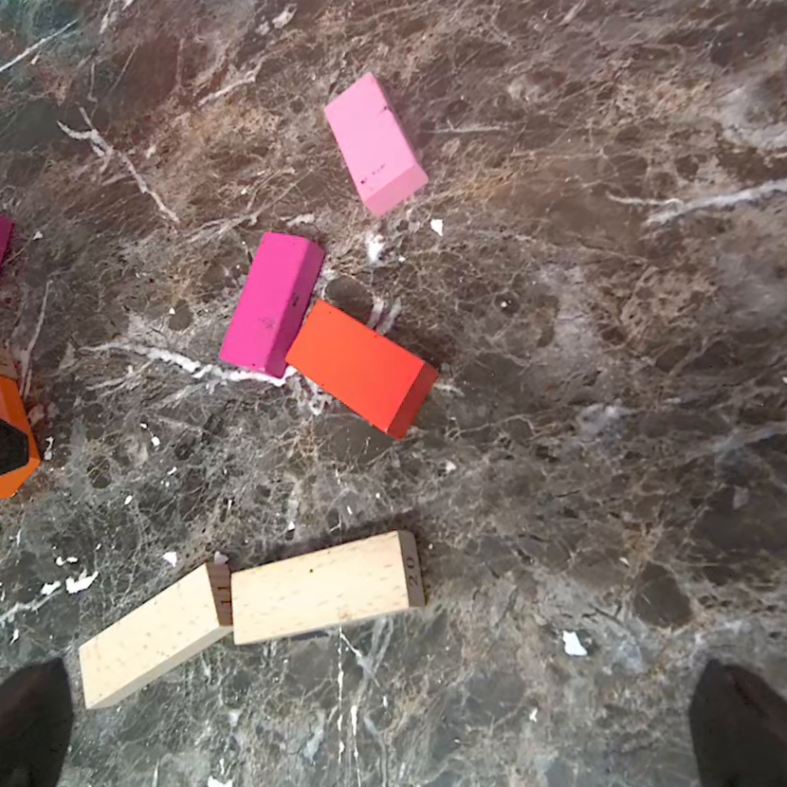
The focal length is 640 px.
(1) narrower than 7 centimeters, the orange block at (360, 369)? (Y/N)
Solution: Y
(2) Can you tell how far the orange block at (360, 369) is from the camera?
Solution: 25.4 centimeters
